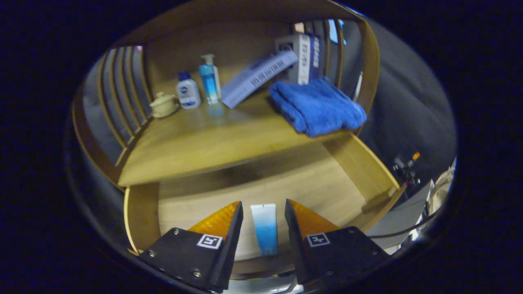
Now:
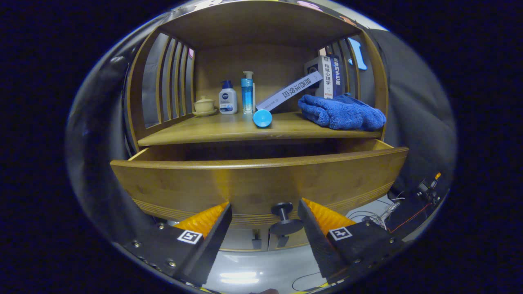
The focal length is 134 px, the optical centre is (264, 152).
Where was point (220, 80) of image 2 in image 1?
[175, 70]
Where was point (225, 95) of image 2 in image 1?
[184, 89]
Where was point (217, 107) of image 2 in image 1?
[178, 101]
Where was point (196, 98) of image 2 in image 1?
[153, 96]
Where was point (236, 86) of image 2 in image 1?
[195, 74]
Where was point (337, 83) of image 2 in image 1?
[315, 65]
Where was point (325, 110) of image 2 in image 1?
[303, 118]
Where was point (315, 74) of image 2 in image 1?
[290, 55]
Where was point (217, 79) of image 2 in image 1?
[172, 69]
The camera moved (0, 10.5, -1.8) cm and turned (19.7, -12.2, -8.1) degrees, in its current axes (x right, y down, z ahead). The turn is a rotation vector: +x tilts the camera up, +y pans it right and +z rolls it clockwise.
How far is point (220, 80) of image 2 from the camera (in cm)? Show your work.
Same point in image 1: (175, 70)
Lens distortion: too large to triangulate
Estimated depth ≈ 44.0 cm
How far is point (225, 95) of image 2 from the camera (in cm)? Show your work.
Same point in image 1: (184, 89)
Lens distortion: too large to triangulate
Estimated depth ≈ 39.6 cm
